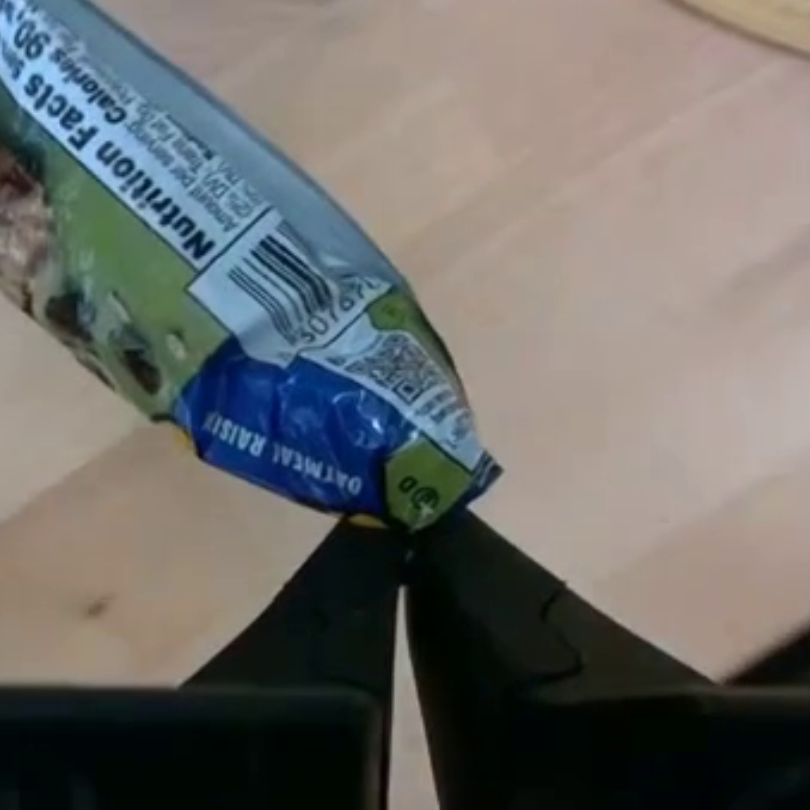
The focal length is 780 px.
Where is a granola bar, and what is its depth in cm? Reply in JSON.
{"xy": [96, 223], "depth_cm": 8.6}
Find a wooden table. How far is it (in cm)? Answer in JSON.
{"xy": [670, 285], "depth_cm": 16.9}
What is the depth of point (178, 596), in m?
0.175
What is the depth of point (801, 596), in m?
0.197
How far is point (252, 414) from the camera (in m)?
0.089
